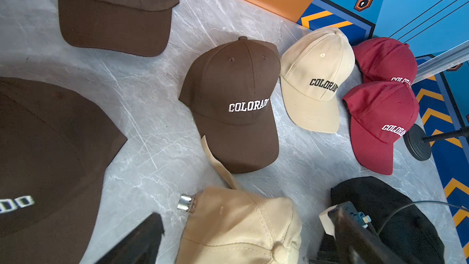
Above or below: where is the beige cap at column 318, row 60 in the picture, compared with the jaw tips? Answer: above
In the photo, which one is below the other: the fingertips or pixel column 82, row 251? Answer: pixel column 82, row 251
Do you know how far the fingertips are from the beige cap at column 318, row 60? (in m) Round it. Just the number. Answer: 0.37
